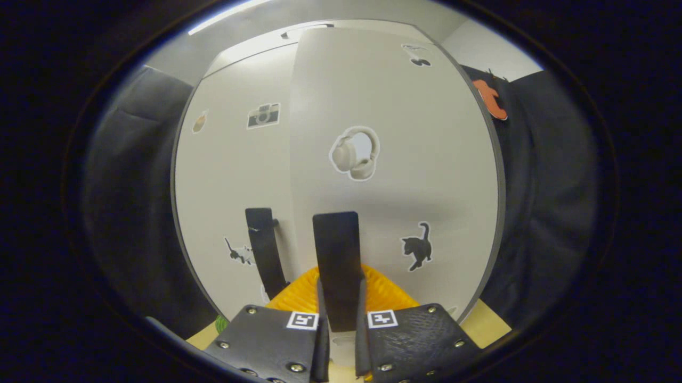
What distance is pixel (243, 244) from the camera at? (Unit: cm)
~19.2 centimetres
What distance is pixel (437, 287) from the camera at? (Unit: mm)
~169 millimetres
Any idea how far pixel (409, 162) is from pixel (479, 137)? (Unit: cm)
~11.3 centimetres
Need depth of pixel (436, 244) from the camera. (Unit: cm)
~16.6 centimetres
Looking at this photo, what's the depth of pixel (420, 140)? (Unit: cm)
~16.4 centimetres
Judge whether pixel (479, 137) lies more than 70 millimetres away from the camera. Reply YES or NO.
YES
